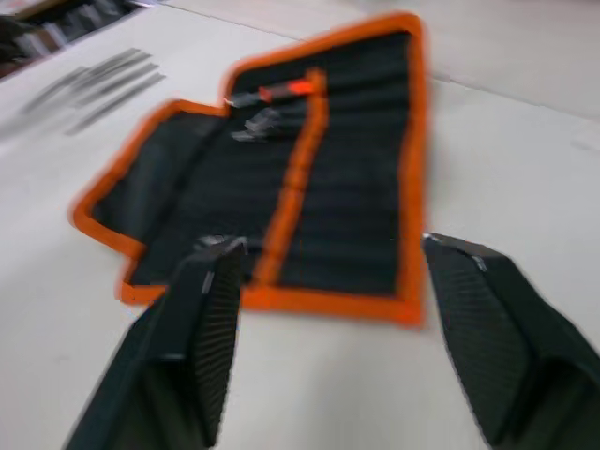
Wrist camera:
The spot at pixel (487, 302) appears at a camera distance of 3 in.
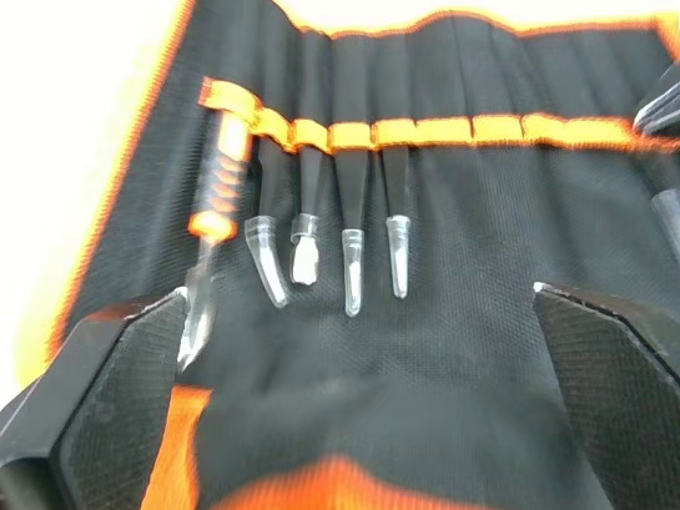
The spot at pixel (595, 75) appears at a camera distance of 7 in.
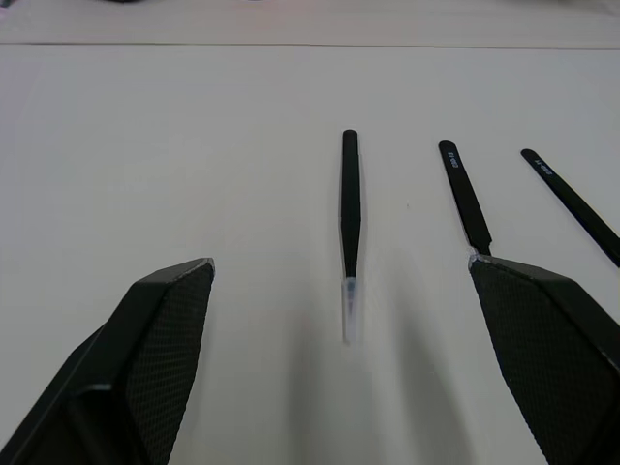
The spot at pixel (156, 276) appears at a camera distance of 3 in.
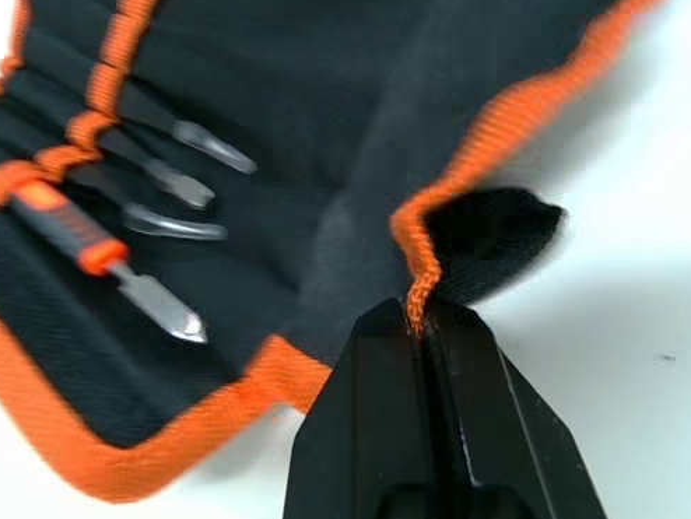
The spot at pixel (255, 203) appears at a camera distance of 6 in.
